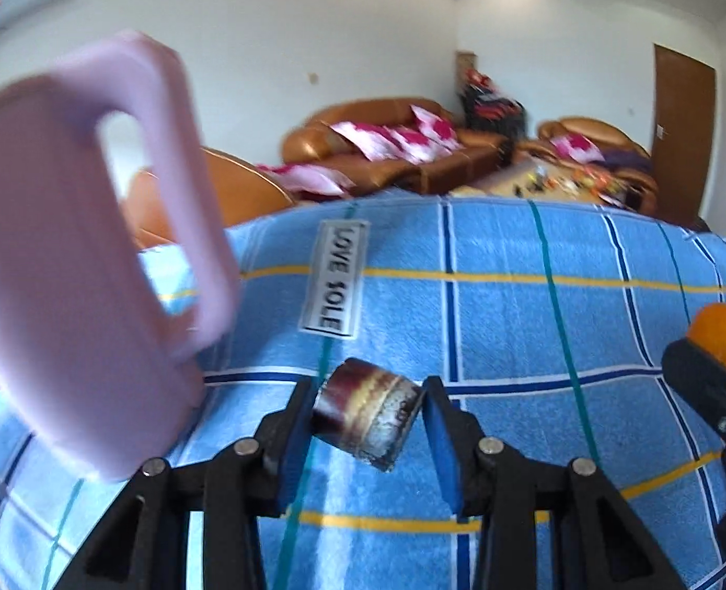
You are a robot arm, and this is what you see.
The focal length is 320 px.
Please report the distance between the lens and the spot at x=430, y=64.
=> ~2.918 m.
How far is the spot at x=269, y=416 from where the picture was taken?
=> ~0.092 m.
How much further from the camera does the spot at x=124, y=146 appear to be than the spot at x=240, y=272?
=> ~1.080 m.
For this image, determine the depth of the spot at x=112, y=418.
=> ~0.118 m.
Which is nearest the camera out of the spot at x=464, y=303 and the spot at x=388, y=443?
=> The spot at x=388, y=443.
